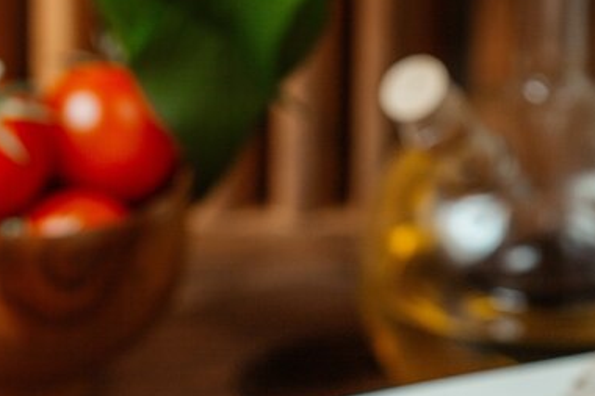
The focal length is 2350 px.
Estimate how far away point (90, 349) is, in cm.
85.3
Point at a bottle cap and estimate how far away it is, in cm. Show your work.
Position in the image: (414, 88)
Endpoints: (384, 111), (442, 64)
Apparent size = √((442 - 384)² + (111 - 64)²) = 75 px
True size ≈ 2.6 cm
Depth = focal length × true size / apparent size = 2350 × 2.6 / 75 = 81.5 cm
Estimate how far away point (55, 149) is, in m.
0.873
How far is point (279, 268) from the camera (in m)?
1.045
